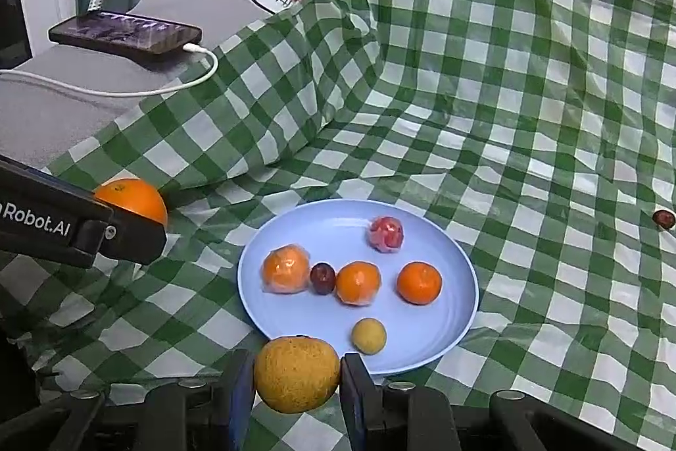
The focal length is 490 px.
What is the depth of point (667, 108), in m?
0.528
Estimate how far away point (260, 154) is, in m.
0.501
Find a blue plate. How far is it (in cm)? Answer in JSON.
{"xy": [329, 230], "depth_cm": 47.0}
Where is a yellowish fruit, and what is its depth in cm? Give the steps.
Pixel: (296, 370)
Endpoints: (296, 336), (296, 413)
Span in the image = 413 - 336 = 77 px
True span ≈ 2.2 cm
Depth = focal length * true span / span in the image = 490 * 2.2 / 77 = 14.0 cm
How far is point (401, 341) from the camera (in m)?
0.377
